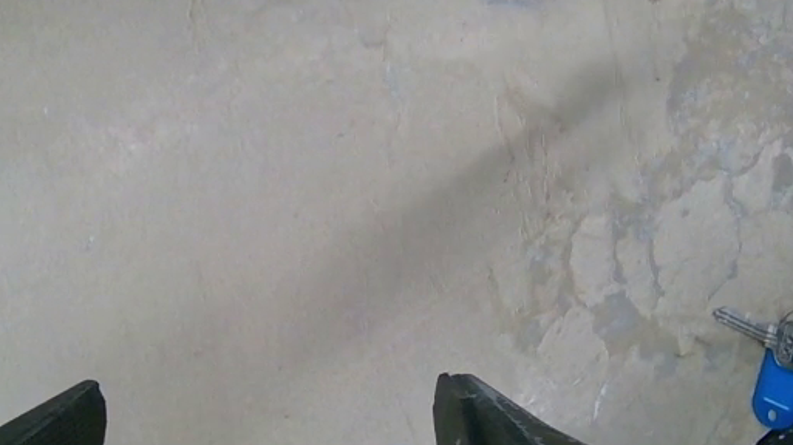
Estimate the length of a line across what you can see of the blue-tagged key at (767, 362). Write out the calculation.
Physical size ≈ 4.8 cm
Endpoints: (765, 425), (769, 325)
Size in pixels = √((769 - 765)² + (425 - 325)²) = 100 px
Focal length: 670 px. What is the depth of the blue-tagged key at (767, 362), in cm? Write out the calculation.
Depth = focal length × physical size / size in pixels = 670 × 4.8 / 100 = 32.2 cm
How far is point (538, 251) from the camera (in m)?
0.305
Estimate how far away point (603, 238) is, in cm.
31.2
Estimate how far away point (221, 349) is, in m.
0.273
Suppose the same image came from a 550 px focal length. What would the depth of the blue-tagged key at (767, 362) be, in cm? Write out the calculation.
Depth = focal length × physical size / size in pixels = 550 × 4.8 / 100 = 26.4 cm
